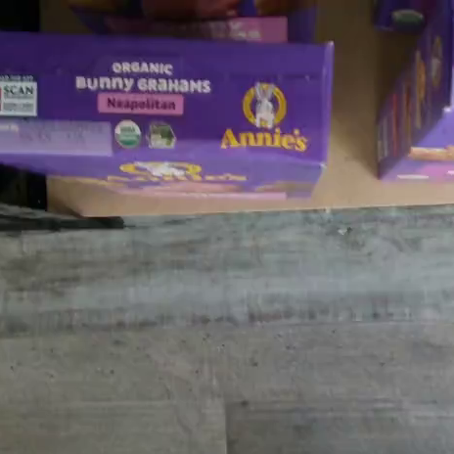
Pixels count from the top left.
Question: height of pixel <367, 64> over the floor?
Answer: 7.6 cm.

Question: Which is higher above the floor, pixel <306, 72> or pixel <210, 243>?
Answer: Pixel <306, 72>.

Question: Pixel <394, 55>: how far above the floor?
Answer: 7.6 cm.

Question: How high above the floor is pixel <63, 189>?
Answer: 7.7 cm.

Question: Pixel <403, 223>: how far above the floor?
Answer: 0.0 cm.

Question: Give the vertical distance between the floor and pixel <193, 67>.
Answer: 27.6 cm.

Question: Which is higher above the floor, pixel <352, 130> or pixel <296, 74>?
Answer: Pixel <296, 74>.

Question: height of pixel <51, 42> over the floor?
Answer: 27.7 cm.

